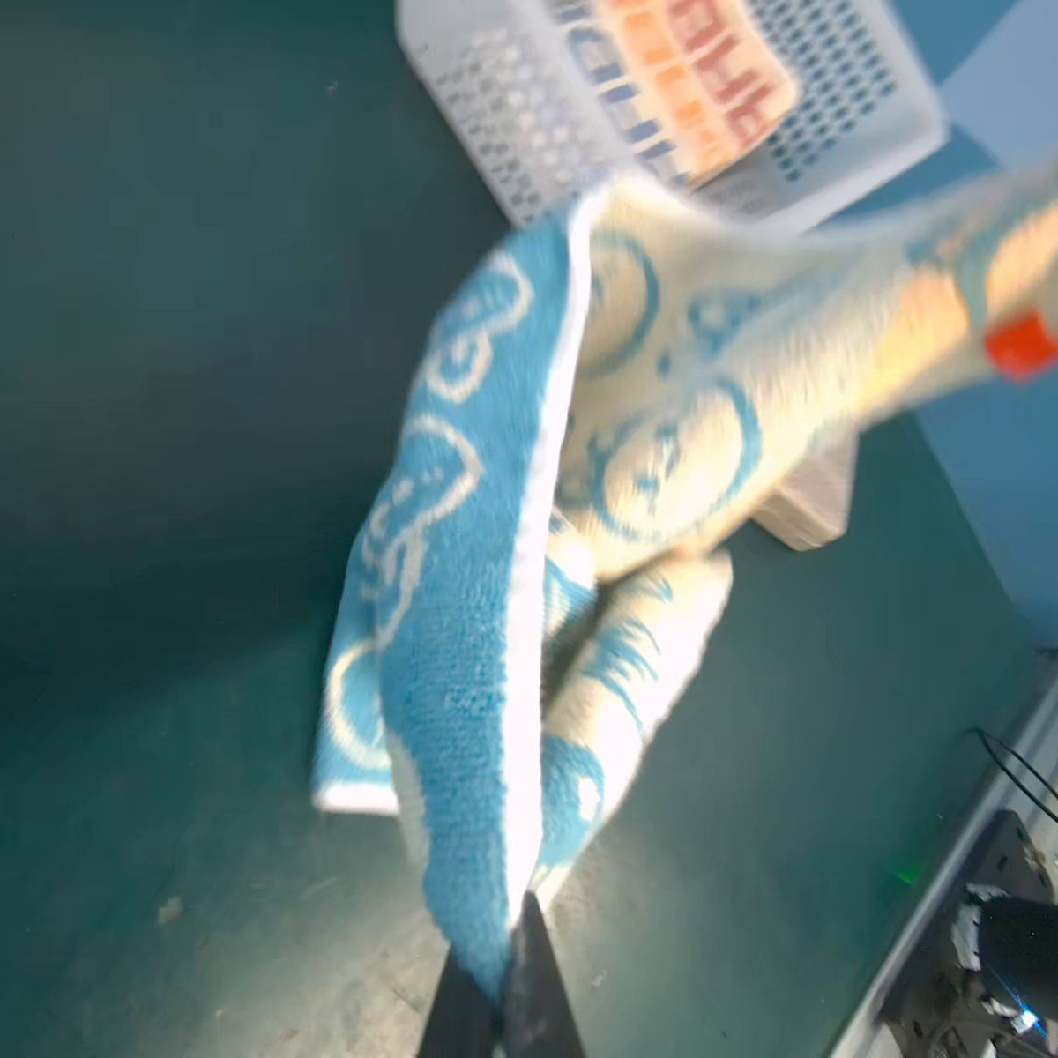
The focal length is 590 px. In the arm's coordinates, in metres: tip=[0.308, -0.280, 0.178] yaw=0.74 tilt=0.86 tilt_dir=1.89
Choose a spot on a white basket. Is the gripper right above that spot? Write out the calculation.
White basket: pixel (484, 49)
Where the gripper would land: (310, 838)
Error right in the picture ≈ 0.038 m
Error up in the picture ≈ 0.322 m
Picture right, in the arm's axes = (cos(yaw), sin(yaw)) = (cos(0.74), sin(0.74)) = (0.738, 0.674)
Picture up, in the arm's axes = (-sin(yaw), cos(yaw)) = (-0.674, 0.738)
Move = error right × picture right + error up × picture up = 0.038 × (0.738, 0.674) + 0.322 × (-0.674, 0.738) = (-0.189, 0.263) m
Goal = tip + move = (0.308, -0.280) + (-0.189, 0.263) = (0.119, -0.017) m
Distance to move = √((-0.189)² + 0.263²) = 0.324 m
Lined up (within 0.02 m)? 0.324 ≥ 0.02, so no
